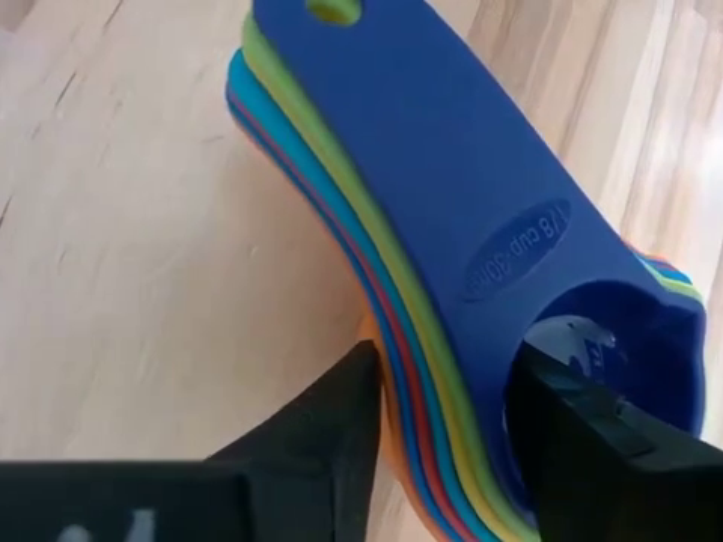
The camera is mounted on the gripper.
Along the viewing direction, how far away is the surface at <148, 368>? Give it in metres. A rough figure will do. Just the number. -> 0.13
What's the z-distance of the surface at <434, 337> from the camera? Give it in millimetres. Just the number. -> 84
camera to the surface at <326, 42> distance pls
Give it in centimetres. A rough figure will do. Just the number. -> 9
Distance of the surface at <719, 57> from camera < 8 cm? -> No.
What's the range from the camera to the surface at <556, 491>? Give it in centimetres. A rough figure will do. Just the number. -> 8
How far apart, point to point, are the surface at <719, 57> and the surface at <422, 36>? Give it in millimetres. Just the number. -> 178
